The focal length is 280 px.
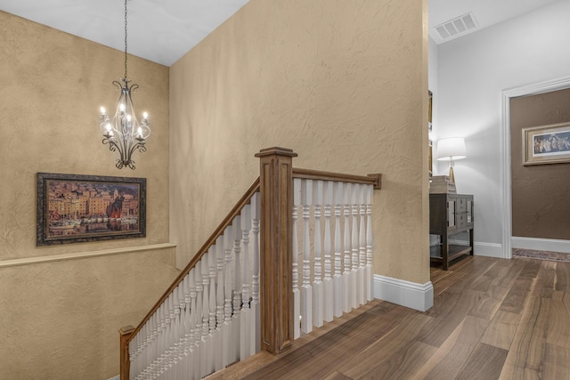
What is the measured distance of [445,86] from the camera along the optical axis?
393 centimetres

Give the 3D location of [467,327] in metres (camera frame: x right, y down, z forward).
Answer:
(1.09, 0.82, 1.65)

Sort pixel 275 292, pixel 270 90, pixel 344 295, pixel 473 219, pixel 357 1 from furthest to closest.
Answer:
pixel 473 219 → pixel 270 90 → pixel 357 1 → pixel 344 295 → pixel 275 292

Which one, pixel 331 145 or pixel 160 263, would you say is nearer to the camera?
pixel 331 145

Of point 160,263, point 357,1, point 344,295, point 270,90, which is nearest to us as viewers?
point 344,295

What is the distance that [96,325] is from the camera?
3.88 meters

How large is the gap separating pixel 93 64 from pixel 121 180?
67.7 inches

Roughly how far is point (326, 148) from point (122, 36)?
11.7 ft

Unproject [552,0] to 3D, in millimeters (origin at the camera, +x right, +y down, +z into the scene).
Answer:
(3053, -2164, 3150)

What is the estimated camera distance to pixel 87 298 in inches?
150

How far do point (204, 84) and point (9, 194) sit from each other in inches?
110

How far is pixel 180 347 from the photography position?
81.5 inches

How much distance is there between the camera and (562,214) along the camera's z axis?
11.3ft

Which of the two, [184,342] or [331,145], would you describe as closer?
[184,342]

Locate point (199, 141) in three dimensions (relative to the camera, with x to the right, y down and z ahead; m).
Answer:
(-1.27, -0.73, 4.12)

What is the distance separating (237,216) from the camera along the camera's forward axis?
66.1 inches

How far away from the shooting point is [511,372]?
1227mm

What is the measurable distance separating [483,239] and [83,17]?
5901 millimetres

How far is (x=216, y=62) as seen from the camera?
150 inches

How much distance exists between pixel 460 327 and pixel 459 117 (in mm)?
3122

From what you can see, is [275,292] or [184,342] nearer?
[275,292]

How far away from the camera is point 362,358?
1371 mm

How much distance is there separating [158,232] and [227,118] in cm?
243
